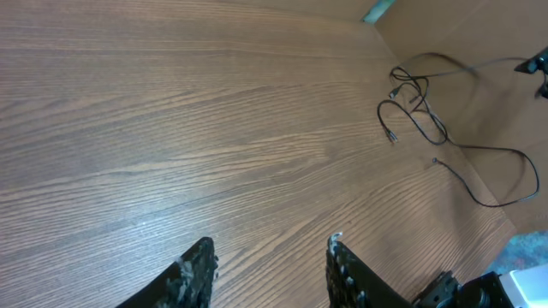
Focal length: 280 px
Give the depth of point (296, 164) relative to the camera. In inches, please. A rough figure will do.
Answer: Roughly 21 in.
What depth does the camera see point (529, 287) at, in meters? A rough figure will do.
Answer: Point (529, 287) sits about 0.34 m away.
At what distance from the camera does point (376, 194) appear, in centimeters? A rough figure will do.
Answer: It's about 59 cm away.
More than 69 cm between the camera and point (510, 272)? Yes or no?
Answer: No
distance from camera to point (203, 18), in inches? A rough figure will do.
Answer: Around 24 in.
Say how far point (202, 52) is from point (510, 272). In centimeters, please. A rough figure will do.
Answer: It's about 61 cm.
